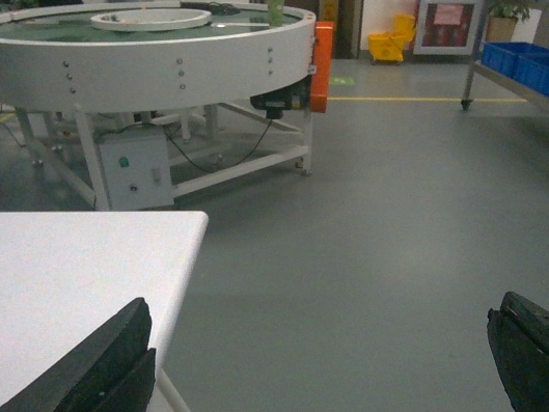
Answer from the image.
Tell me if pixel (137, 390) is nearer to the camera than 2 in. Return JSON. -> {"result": false}
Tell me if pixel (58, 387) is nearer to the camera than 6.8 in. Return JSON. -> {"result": true}
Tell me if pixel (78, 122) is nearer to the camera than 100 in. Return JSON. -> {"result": true}
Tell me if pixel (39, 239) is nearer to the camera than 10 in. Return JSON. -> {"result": false}
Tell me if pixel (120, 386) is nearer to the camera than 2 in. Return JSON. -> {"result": false}
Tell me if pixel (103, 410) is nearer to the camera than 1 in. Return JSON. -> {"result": false}
